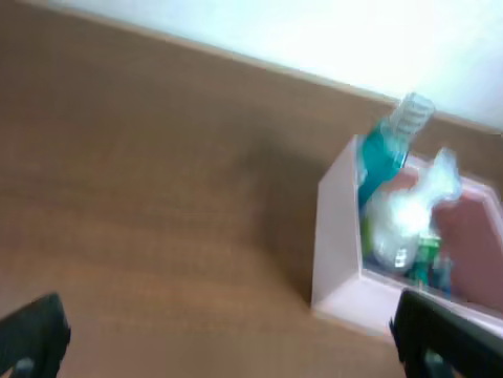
how far is the box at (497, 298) off the gripper centerline, left or right in cm? Roughly is fine. Say it as you would aloud. -> right by thirty centimetres
distance left right from fingers to the small Listerine bottle at (385, 146) in cm? Roughly is fine. Say it as you would aloud. -> right by sixteen centimetres
